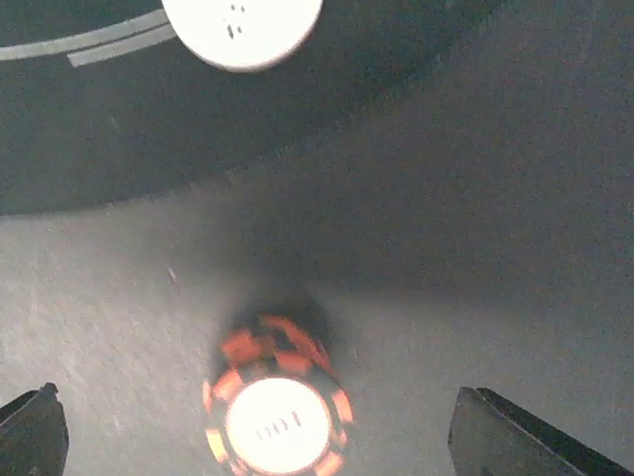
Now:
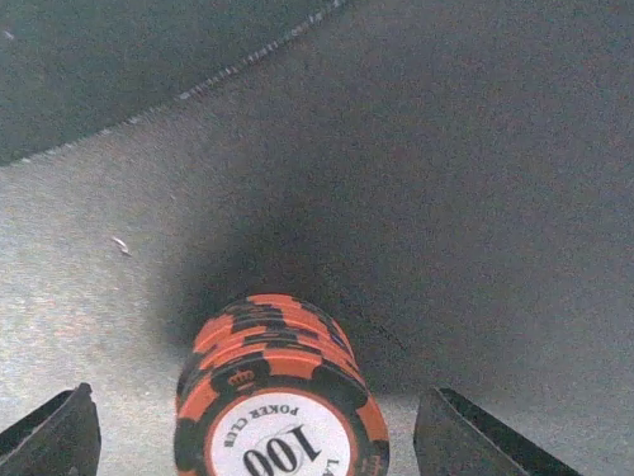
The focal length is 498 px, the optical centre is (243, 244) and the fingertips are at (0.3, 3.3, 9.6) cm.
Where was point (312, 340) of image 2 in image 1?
[305, 348]
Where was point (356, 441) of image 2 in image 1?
[331, 419]
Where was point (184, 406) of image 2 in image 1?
[216, 390]
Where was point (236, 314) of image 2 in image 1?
[254, 327]
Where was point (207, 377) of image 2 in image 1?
[234, 369]
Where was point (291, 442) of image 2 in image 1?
[287, 419]
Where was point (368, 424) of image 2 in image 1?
[339, 408]
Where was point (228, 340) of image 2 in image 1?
[248, 345]
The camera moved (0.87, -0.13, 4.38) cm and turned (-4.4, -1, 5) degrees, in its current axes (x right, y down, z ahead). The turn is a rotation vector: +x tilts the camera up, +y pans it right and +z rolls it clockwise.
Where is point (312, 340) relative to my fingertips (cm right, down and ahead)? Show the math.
Match in image 1: (305, 348)
Lens distortion: small
Corrected for the turn = (305, 348) rotated by (4.4, 1, -5) degrees = (320, 303)
Parallax in y = 303 - 340 = -37 px
Pixels from centre = 303 - 244 = 59 px
Depth = (focal length × move down - pixels from centre × move ahead) / parallax = (498 × (-0.13) - 59 × 4.38) / (-37) = (-64.74 - 258.42) / (-37) = -323.16 / (-37) = 8.7 cm
Right of the camera = (x - centre x) × depth / focal length = (312 - 243) × 8.7 / 498 = 1.2 cm
Down from the camera = (y - centre y) × depth / focal length = (340 - 244) × 8.7 / 498 = 1.7 cm
From the fingertips = (right, down, depth) - fingertips = (1.2, 1.7, 8.7) - (0.3, 3.3, 9.6) = (0.9, -1.6, -0.9) cm
If I closed now, would that point be between the fingertips? no
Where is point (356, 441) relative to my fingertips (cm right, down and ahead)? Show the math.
Match in image 1: (331, 419)
Lens distortion: small
Corrected for the turn = (331, 419) rotated by (4.4, 1, -5) degrees = (351, 369)
Parallax in y = 369 - 441 = -72 px
Pixels from centre = 369 - 244 = 125 px
Depth = (focal length × move down - pixels from centre × move ahead) / parallax = (498 × (-0.13) - 125 × 4.38) / (-72) = (-64.74 - 547.5) / (-72) = -612.24 / (-72) = 8.5 cm
Right of the camera = (x - centre x) × depth / focal length = (356 - 243) × 8.5 / 498 = 1.9 cm
Down from the camera = (y - centre y) × depth / focal length = (441 - 244) × 8.5 / 498 = 3.4 cm
From the fingertips = (right, down, depth) - fingertips = (1.9, 3.4, 8.5) - (0.3, 3.3, 9.6) = (1.6, 0.1, -1.1) cm
If I closed now, would that point be between the fingertips? yes
